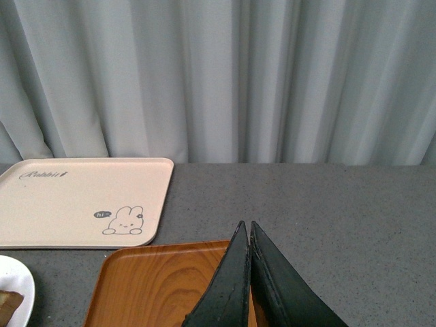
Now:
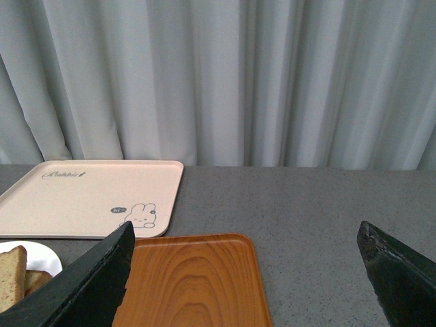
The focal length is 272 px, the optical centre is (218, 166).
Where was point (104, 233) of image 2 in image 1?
[86, 241]
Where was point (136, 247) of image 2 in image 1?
[121, 258]
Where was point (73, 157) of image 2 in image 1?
[54, 155]
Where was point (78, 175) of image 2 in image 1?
[59, 175]
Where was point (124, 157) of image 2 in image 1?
[109, 154]
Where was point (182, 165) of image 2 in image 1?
[173, 162]
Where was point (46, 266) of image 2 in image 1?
[16, 284]
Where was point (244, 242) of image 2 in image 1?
hidden
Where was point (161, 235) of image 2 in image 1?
[148, 243]
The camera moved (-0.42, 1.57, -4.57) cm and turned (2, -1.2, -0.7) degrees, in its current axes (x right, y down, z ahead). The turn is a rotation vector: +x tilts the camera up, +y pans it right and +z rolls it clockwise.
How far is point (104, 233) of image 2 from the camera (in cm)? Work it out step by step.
Match in image 1: (86, 241)
Lens distortion: small
Without the rotation = (86, 241) rotated by (-2, 1.2, 0.7) degrees = (91, 249)
Shift in y = 249 - 233 = 16 px
Pixels from centre = 249 - 166 = 83 px
Depth = (focal length * move down - pixels from centre * move ahead) / shift = (272 * 1.57 - 83 * (-4.57)) / 16 = (427.04 - (-379.31)) / 16 = 806.35 / 16 = 50.4 cm
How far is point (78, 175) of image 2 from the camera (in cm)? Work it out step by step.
Match in image 1: (59, 175)
Lens distortion: small
Without the rotation = (59, 175) rotated by (-2, 1.2, 0.7) degrees = (66, 182)
Shift in x = 66 - 78 = -12 px
Pixels from centre = 66 - 218 = -152 px
Depth = (focal length * move right - pixels from centre * move ahead) / shift = (272 * (-0.42) - (-152) * (-4.57)) / (-12) = (-114.24 - 694.64) / (-12) = -808.88 / (-12) = 67.4 cm
